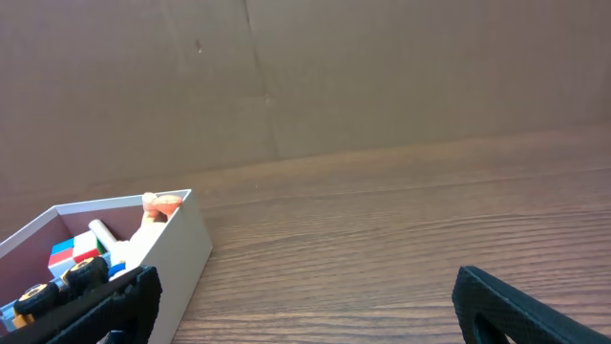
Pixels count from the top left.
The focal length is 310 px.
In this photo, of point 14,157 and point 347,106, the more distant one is point 14,157.
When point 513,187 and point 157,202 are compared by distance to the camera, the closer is point 157,202.
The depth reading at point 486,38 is 51.4 cm.
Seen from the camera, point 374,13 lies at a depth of 51.0 cm.
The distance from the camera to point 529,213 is 38.0 cm.
